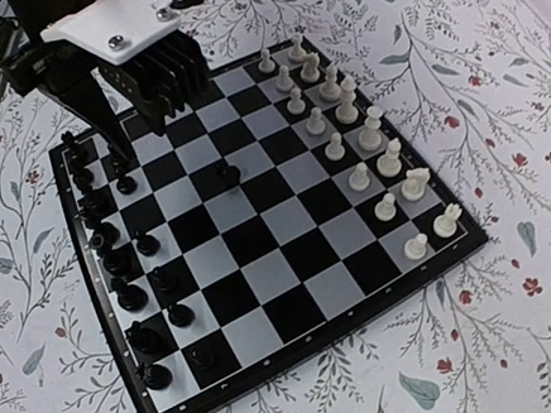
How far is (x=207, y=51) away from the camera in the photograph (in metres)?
0.455

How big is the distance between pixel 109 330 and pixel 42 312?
7.6 centimetres

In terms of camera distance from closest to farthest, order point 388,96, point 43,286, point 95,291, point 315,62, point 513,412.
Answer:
point 513,412 → point 95,291 → point 43,286 → point 315,62 → point 388,96

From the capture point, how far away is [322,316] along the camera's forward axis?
281mm

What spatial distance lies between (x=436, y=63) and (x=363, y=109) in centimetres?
12.9

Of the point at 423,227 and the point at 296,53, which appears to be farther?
the point at 296,53

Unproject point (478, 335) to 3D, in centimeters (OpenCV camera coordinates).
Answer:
(14.7, 9.3, 28.0)

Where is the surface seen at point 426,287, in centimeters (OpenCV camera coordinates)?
(11.2, 5.9, 30.2)

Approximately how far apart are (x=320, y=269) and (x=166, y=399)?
0.454ft

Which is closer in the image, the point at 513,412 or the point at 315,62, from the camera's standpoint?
the point at 513,412

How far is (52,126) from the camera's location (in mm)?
415

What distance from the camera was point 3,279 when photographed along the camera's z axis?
1.072 feet

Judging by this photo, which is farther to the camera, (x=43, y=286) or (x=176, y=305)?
(x=43, y=286)

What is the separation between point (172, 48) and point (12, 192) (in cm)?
30.2

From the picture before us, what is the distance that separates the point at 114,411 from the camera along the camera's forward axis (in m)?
0.269

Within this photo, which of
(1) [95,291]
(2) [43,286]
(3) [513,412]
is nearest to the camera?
(3) [513,412]

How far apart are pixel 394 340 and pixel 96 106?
246mm

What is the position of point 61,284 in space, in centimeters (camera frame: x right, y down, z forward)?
(-17.7, 6.2, 32.2)

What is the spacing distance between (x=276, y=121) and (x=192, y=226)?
0.389 feet

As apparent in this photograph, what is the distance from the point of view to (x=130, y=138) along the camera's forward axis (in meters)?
0.373

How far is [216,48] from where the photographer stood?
1.494 ft

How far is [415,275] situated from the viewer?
0.291m

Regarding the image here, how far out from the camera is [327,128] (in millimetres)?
362
